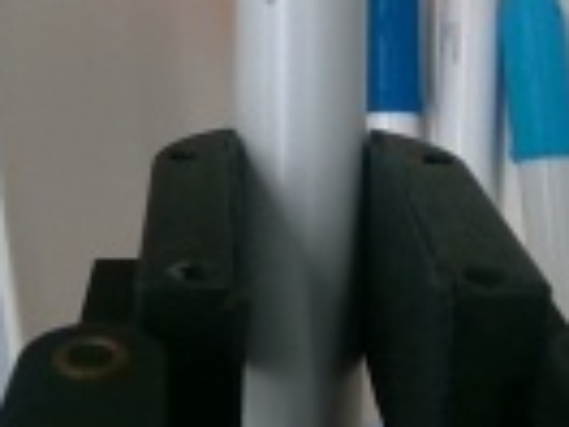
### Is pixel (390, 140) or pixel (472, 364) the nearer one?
Pixel (472, 364)

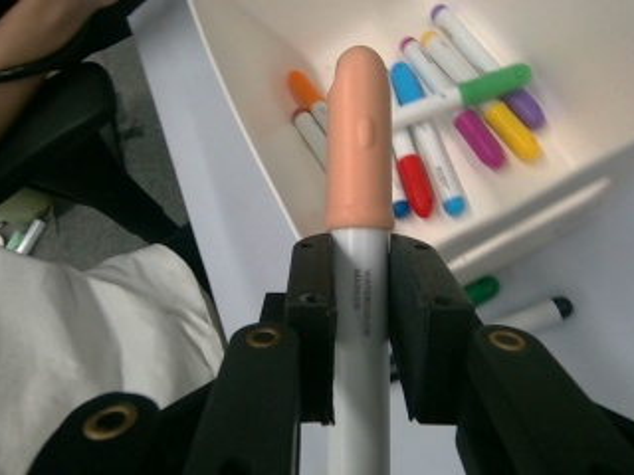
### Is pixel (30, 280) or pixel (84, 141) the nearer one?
Pixel (30, 280)

